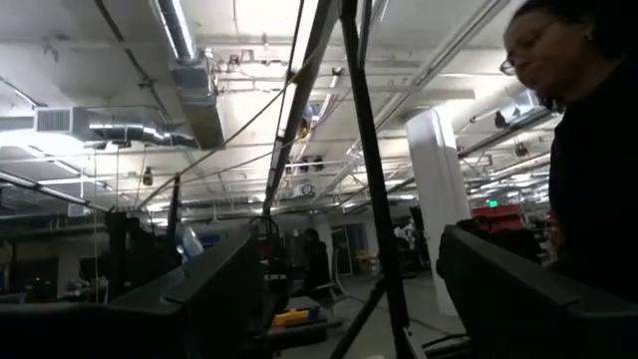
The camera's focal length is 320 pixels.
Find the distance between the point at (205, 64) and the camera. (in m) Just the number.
2.89
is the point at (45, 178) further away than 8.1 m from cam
No.
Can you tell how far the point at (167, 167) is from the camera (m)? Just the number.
5.08
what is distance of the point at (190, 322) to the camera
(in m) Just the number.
0.06
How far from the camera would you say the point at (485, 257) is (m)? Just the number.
0.08
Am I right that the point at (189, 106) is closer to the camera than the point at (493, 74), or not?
Yes.
